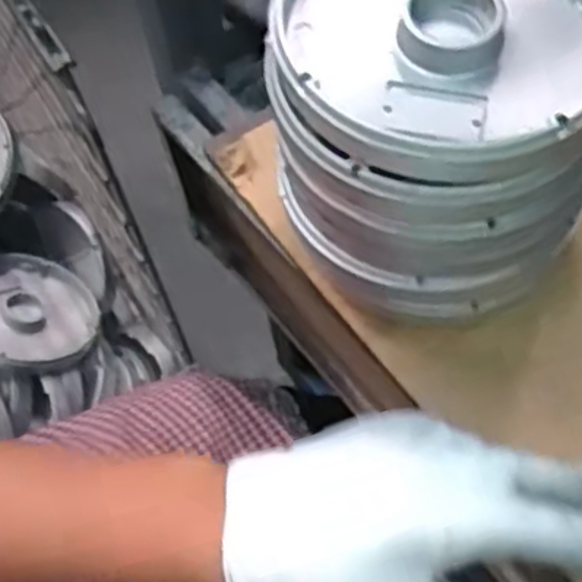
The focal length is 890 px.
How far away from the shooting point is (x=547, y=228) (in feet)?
1.226

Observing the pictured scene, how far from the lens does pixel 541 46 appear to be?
0.356 meters

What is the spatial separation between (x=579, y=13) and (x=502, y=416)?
7.18 inches

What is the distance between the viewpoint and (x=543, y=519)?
0.318 meters

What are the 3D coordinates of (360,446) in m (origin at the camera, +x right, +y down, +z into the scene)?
(0.028, 0.063, 0.354)

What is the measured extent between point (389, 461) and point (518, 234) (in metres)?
0.105

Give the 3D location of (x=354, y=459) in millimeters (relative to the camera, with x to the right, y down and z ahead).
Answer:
(25, 67, 348)

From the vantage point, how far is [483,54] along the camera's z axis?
34.6 cm

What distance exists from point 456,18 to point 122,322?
67.9 centimetres

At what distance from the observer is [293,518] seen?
0.332 meters

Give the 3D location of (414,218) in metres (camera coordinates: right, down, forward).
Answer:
(0.049, -0.028, 0.346)

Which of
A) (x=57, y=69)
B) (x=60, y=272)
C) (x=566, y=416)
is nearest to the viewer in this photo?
(x=566, y=416)

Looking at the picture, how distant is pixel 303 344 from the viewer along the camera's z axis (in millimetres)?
716

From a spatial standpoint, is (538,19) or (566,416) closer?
(538,19)

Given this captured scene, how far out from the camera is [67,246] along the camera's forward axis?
949mm

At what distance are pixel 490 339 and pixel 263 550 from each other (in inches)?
6.46

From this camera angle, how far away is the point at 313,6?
376 millimetres

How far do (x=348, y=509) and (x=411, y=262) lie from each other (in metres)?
0.109

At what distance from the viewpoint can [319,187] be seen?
0.360 metres

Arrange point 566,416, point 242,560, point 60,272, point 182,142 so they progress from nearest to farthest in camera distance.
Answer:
point 242,560 → point 566,416 → point 182,142 → point 60,272

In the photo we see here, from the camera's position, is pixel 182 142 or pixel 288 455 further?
pixel 182 142

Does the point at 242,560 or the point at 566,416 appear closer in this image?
the point at 242,560
